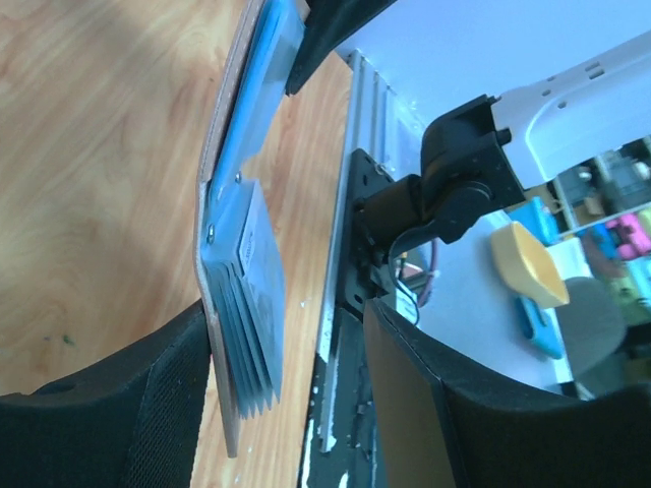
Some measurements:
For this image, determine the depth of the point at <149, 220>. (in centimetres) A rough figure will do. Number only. 25
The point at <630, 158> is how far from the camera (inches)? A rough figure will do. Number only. 151
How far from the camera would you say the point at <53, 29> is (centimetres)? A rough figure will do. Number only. 25
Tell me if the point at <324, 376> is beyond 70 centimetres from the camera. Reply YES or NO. NO
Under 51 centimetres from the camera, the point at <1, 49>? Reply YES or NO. YES
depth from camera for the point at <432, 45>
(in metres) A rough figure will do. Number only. 0.61
